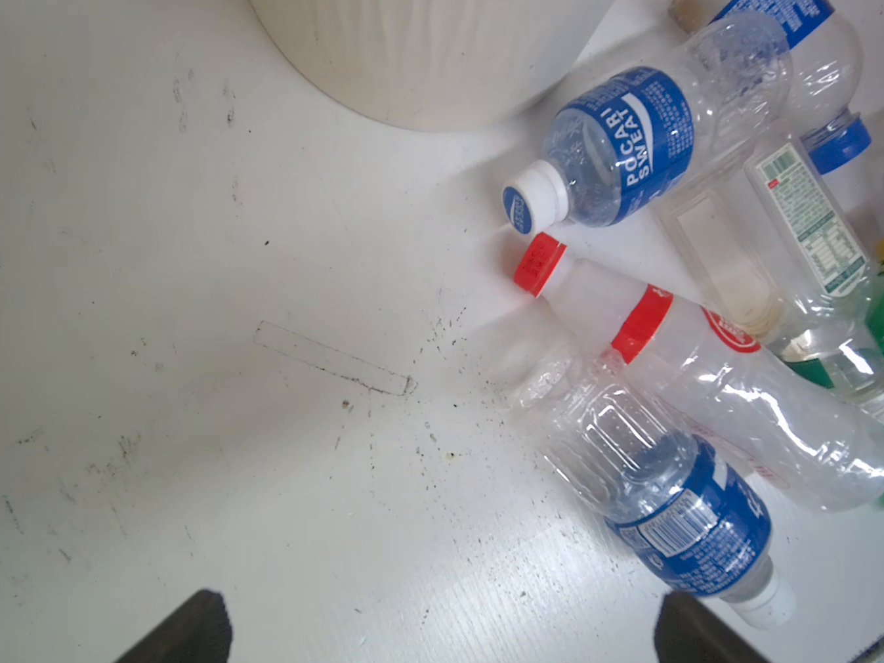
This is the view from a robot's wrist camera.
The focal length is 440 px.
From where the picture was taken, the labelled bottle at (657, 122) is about 21 cm away.
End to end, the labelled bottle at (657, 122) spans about 17 cm.
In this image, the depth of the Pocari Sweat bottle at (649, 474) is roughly 19 cm.
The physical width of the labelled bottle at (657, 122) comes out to 6 cm.
